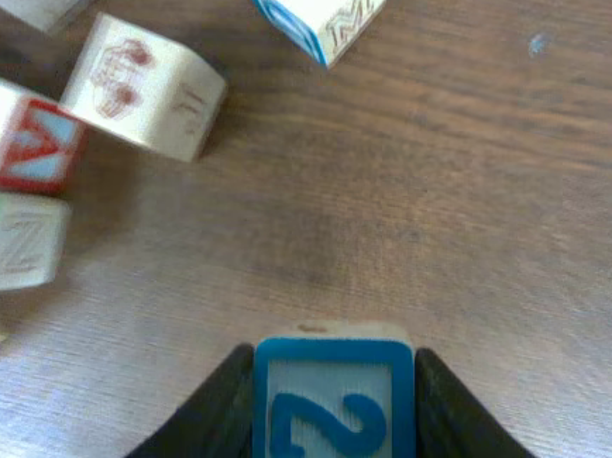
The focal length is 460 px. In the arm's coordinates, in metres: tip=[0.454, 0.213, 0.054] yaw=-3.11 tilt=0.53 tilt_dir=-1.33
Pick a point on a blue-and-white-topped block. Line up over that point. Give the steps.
Blue-and-white-topped block: at (334, 368)
Spot straight below the gripper: (331, 370)
Gap right in the picture ~ 0.002 m
Gap up in the picture ~ 0.005 m
Picture right, in the arm's axes = (cos(yaw), sin(yaw)) = (cos(-3.11), sin(-3.11)) = (-1.000, -0.032)
Picture up, in the arm's axes = (-sin(yaw), cos(yaw)) = (0.032, -1.000)
Move = gap right * picture right + gap up * picture up = 0.002 * (-1.000, -0.032) + 0.005 * (0.032, -1.000) = (-0.002, -0.005) m
New position = tip + move = (0.454, 0.213) + (-0.002, -0.005) = (0.452, 0.208) m
Distance to move = sqrt((-0.002)**2 + (-0.005)**2) = 0.005 m
Lined up before moving (within 0.02 m)? 0.005 < 0.02, so yes
